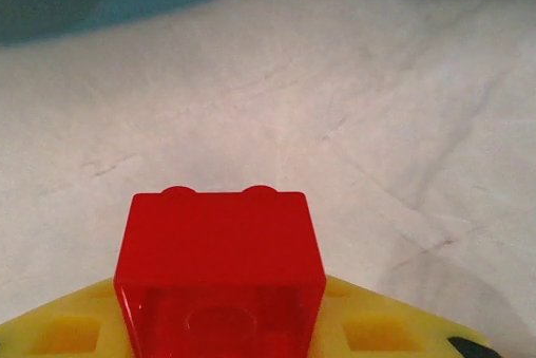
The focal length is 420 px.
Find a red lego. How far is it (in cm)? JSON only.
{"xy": [219, 281], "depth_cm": 6.3}
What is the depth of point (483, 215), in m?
0.152
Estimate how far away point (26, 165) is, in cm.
15.0
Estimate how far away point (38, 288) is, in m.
0.144
